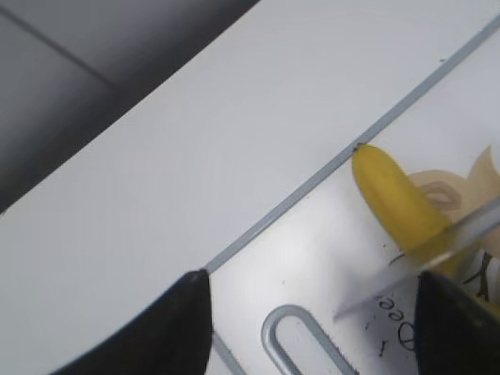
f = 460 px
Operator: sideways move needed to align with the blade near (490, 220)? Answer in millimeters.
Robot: 116 mm right, approximately.
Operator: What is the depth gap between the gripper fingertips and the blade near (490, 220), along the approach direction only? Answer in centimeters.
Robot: Approximately 16.9 cm.
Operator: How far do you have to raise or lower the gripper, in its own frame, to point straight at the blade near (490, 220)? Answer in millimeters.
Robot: The gripper should go 53 mm down.
